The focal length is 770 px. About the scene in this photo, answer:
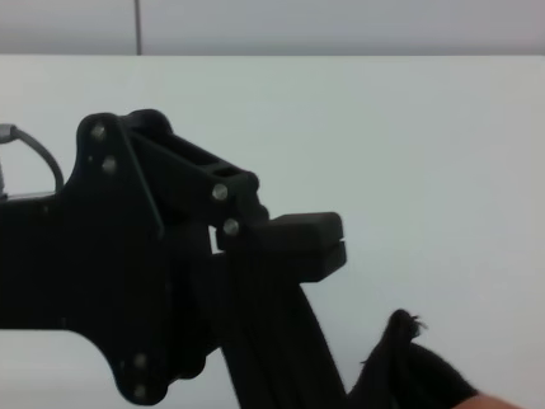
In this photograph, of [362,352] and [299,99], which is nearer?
[362,352]

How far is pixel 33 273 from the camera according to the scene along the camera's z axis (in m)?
0.23

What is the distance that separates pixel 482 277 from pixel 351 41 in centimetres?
30.0

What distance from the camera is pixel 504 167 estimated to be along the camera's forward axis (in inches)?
23.78

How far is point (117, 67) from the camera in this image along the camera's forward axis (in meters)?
0.65

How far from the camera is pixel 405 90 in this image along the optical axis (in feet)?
2.19

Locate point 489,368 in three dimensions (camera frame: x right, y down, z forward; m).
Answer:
(0.130, 0.099, 0.466)

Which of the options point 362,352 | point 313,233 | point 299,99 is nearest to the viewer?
point 313,233

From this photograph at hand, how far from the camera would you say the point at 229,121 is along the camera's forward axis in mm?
615

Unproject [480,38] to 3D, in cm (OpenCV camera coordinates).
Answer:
(19.9, -15.8, 74.5)

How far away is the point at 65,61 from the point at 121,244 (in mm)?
477

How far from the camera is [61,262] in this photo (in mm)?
225

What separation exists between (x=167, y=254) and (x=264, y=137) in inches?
15.74

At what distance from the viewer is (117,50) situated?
0.71m

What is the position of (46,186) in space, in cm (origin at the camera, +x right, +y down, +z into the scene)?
(-16.2, -1.3, 54.7)

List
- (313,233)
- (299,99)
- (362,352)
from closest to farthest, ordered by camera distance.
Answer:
1. (313,233)
2. (362,352)
3. (299,99)

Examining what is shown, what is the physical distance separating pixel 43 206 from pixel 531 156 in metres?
0.48

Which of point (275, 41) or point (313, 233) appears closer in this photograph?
point (313, 233)

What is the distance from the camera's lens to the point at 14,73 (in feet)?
2.08

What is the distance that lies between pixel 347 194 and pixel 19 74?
0.29 meters

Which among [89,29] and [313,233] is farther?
[89,29]

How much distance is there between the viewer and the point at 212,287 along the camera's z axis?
202 millimetres

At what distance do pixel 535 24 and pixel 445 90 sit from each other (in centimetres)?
14.1
